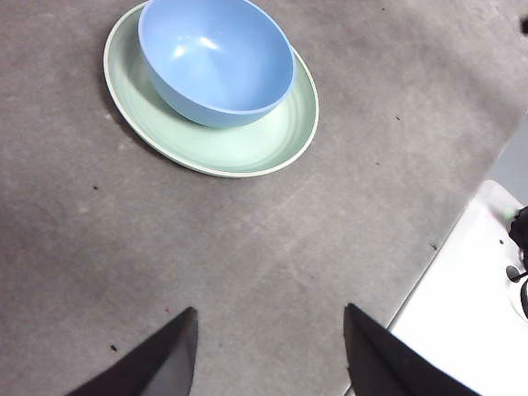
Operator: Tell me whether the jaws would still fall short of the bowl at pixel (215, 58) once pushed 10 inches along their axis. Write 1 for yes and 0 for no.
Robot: 1
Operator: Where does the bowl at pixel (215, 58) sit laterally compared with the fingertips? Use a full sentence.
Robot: Lining my fingers up with the bowl at pixel (215, 58) takes a sideways move of 57 millimetres left.
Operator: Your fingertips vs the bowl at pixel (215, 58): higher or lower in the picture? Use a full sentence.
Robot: In the picture, the fingertips appear lower than the bowl at pixel (215, 58).
